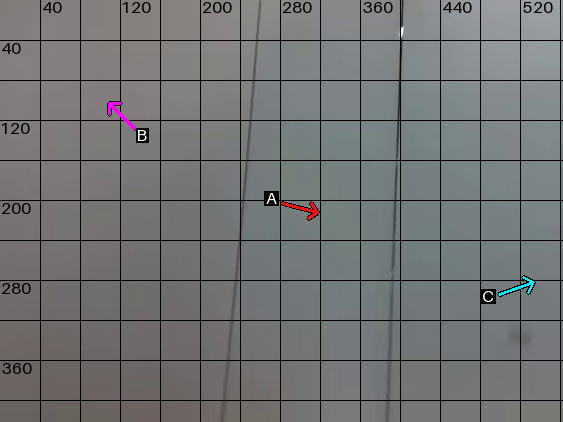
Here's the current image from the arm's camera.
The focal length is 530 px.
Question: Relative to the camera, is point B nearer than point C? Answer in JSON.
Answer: {"answer": true}

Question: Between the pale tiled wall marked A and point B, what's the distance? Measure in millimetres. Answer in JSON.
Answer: {"answer_mm": 300}

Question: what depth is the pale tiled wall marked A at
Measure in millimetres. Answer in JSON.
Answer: {"answer_mm": 731}

